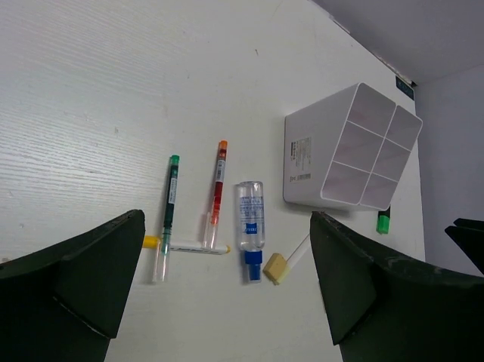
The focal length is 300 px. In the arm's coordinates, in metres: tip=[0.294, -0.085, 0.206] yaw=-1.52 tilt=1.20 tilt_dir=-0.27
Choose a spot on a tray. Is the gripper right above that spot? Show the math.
Tray: at (302, 159)
Spot straight below the gripper: (109, 229)
Offset right in the image ≈ 0.246 m
Offset up in the image ≈ 0.109 m
Image right, in the arm's axes = (cos(yaw), sin(yaw)) = (cos(-1.52), sin(-1.52)) = (0.051, -0.999)
Image up, in the arm's axes = (-sin(yaw), cos(yaw)) = (0.999, 0.051)
Move = offset right × image right + offset up × image up = 0.246 × (0.051, -0.999) + 0.109 × (0.999, 0.051) = (0.121, -0.240) m
New position = tip + move = (0.294, -0.085) + (0.121, -0.240) = (0.415, -0.325) m
Distance to move = √(0.121² + (-0.240)²) = 0.269 m
Lined up (within 0.02 m)? 0.269 ≥ 0.02, so no
